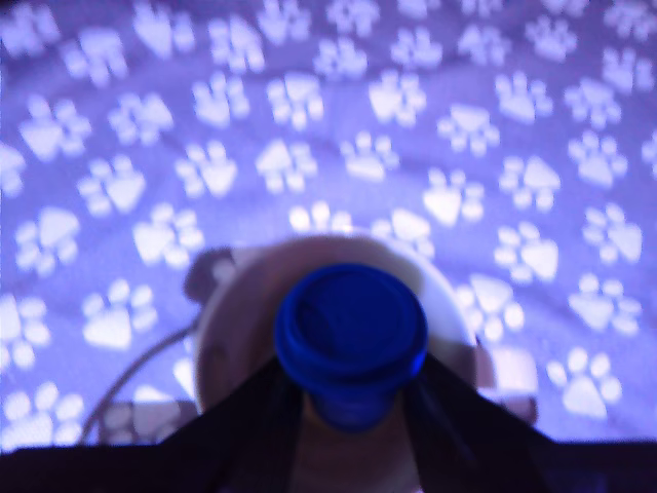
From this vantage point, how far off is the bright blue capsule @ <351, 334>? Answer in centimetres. 9.3 cm
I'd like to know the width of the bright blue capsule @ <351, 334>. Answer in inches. 1.2 in
